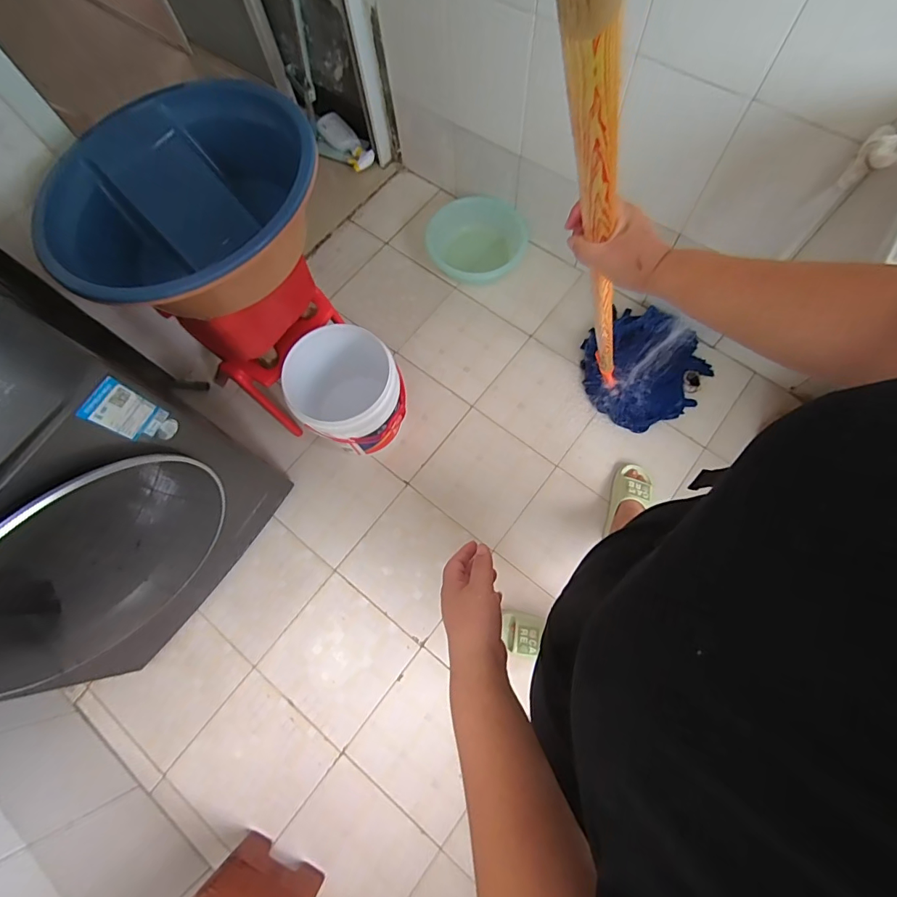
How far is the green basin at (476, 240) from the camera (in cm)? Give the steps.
Edge pixels: (425, 240), (528, 240)
True size ≈ 33.4 cm
Size in the image = 528 − 425 = 103 px
Focal length ≈ 460 px
Depth = focal length × true size / size in the image = 460 × 33.4 / 103 = 149.2 cm
